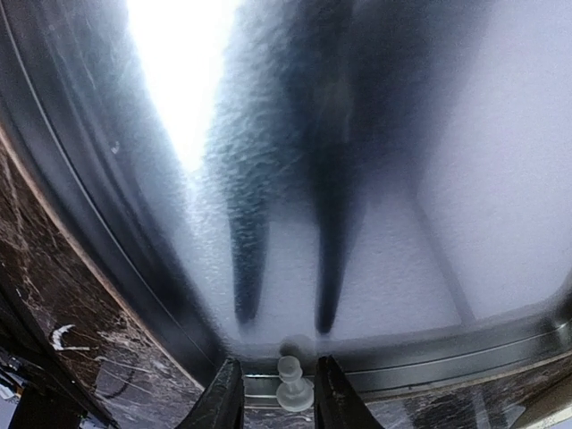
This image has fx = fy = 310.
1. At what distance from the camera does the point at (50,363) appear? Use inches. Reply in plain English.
From the lens, the point at (50,363) is about 6.5 inches away.
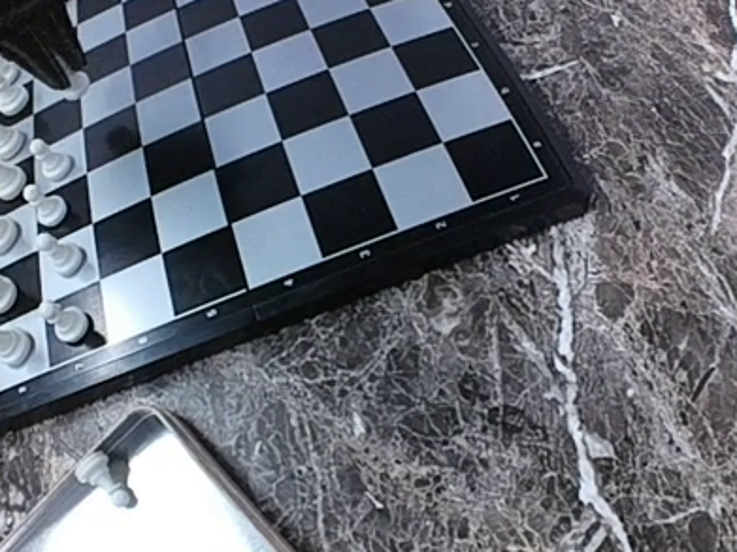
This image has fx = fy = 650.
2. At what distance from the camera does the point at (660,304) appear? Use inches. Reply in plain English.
From the lens, the point at (660,304) is about 9.4 inches away.
